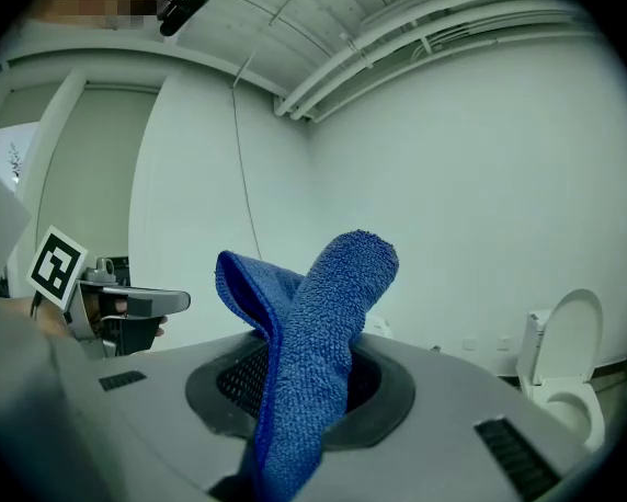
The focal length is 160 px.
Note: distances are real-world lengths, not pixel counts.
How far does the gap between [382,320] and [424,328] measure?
0.441 meters

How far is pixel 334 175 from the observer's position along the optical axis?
1.611m

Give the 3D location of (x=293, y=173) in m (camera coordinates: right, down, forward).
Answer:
(-0.201, -0.791, 1.587)

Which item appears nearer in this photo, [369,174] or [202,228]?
[202,228]

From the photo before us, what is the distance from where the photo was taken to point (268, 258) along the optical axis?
1307mm

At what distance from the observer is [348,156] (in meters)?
1.491

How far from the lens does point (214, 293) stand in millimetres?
982

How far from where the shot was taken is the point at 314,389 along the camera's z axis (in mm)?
51

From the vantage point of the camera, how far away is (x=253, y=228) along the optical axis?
123.8cm

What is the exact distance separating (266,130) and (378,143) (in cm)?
107.9

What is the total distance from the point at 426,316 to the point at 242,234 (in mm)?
1553

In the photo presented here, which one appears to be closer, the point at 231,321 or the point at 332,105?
the point at 231,321

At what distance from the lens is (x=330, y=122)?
1.576 m

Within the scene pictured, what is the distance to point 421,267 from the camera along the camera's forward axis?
1.148 m

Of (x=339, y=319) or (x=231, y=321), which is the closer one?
(x=339, y=319)

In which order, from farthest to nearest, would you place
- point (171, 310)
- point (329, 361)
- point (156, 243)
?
point (156, 243) → point (171, 310) → point (329, 361)

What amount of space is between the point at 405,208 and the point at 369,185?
374 mm

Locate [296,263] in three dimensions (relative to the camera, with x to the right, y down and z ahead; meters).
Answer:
(-0.156, 0.116, 1.512)

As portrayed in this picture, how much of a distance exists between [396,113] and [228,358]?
5.951 ft

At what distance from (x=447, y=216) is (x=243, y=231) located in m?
1.494

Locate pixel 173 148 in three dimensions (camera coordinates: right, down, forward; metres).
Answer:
(-0.967, -0.719, 0.817)

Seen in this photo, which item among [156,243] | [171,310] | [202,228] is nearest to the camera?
[171,310]

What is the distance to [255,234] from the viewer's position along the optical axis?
1250 millimetres
